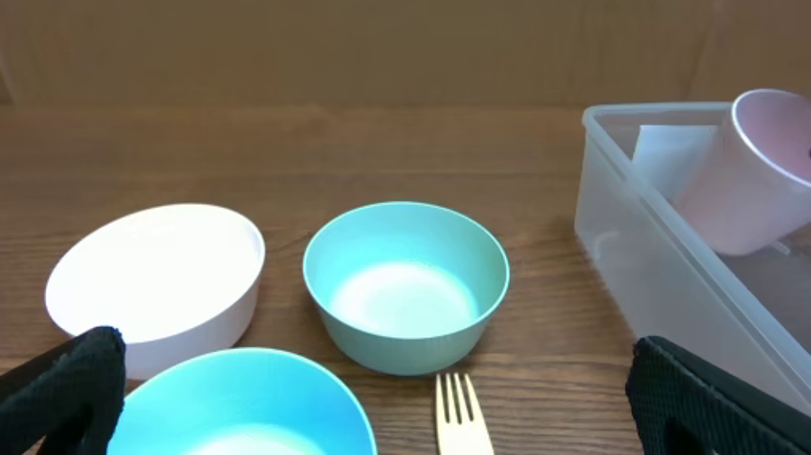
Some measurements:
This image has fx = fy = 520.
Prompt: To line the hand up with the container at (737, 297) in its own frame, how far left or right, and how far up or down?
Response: Right 14.8 centimetres; down 6.8 centimetres.

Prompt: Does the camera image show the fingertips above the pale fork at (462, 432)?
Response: Yes.

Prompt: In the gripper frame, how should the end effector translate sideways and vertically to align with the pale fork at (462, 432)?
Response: Right 4.1 centimetres; down 15.6 centimetres.

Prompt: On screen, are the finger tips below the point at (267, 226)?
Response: Yes.

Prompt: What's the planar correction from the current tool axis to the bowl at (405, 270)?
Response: Right 1.7 centimetres; down 14.4 centimetres.

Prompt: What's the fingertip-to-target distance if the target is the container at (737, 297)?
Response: 19.0 centimetres.

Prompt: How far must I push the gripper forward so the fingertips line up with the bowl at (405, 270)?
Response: 21.7 centimetres.

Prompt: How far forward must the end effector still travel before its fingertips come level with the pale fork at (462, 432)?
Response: 10.1 centimetres.

